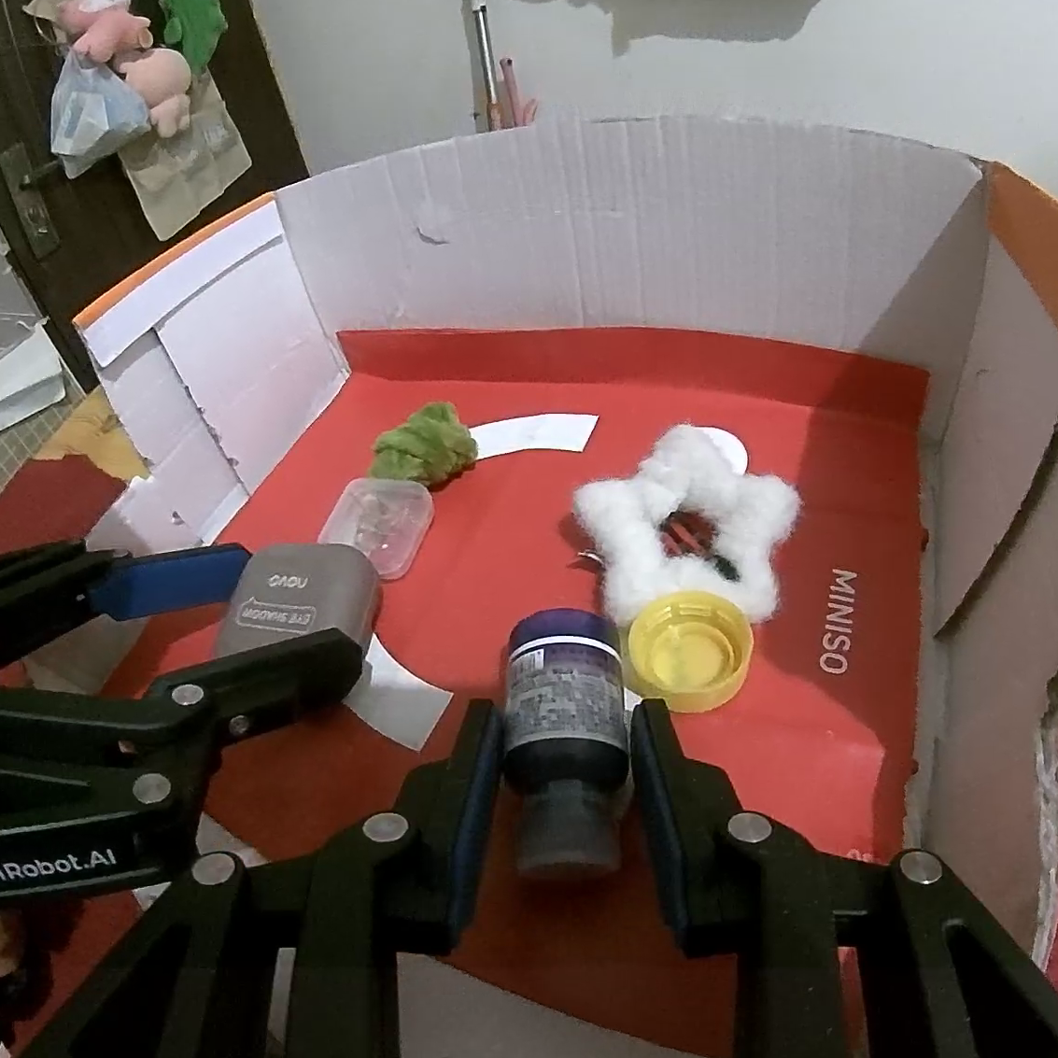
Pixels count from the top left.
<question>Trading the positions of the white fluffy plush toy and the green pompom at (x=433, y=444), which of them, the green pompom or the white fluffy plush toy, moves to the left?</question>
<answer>the white fluffy plush toy</answer>
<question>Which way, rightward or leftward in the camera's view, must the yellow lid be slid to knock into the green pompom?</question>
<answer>leftward</answer>
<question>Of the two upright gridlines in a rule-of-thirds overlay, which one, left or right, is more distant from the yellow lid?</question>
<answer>left</answer>
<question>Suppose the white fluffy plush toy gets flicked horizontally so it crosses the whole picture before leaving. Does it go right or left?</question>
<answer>left</answer>
